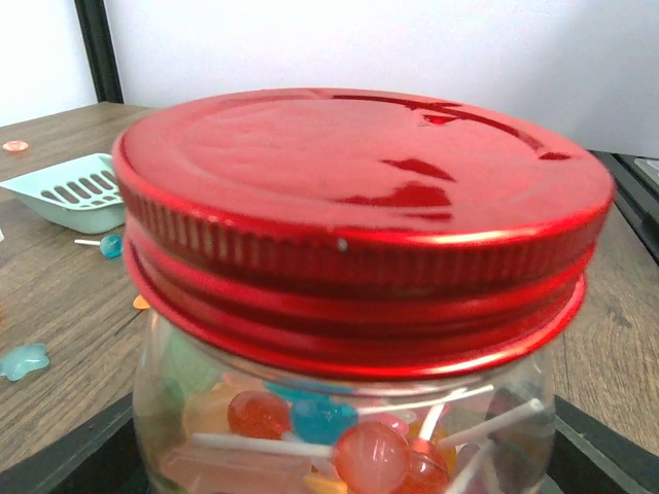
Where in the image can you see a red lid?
[360,196]

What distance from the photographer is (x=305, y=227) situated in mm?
40

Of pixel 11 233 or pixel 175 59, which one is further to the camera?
pixel 175 59

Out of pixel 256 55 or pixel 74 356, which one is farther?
pixel 256 55

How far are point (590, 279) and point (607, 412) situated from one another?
113 mm

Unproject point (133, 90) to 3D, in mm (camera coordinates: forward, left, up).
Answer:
(680, 341, 273)

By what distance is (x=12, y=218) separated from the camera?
0.291m

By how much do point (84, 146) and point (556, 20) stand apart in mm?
551

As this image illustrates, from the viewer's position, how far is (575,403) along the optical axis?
176mm

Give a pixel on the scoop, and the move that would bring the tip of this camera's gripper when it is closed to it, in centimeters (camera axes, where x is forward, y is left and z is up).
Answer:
(72, 190), offset (22.8, 21.2, 8.3)

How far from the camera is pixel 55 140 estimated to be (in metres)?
0.448

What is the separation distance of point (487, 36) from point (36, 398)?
0.552 meters

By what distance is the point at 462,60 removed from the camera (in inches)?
20.00

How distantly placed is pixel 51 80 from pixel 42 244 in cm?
47.1

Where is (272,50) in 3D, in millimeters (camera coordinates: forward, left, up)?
(576, 88, 287)

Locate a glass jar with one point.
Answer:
[350, 422]

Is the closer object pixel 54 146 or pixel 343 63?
pixel 54 146

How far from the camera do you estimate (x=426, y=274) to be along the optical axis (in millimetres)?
41

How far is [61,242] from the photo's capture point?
0.267m

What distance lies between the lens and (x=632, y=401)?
17.9 centimetres
